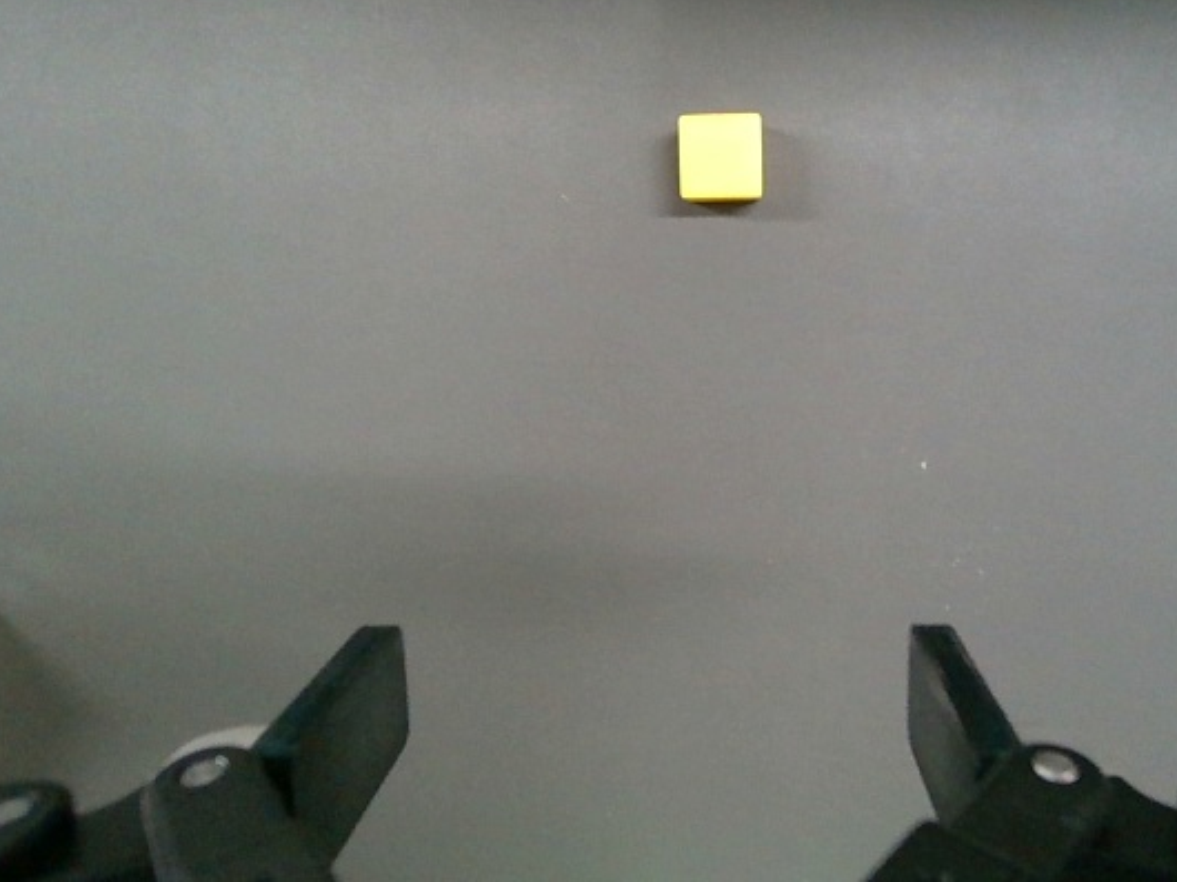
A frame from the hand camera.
gripper aperture needed for the smooth yellow block at 722,143?
a. 48 mm
b. 28 mm
a.
If I'm looking through this camera, how far away is the smooth yellow block at 722,143?
a. 904 mm
b. 515 mm
b.
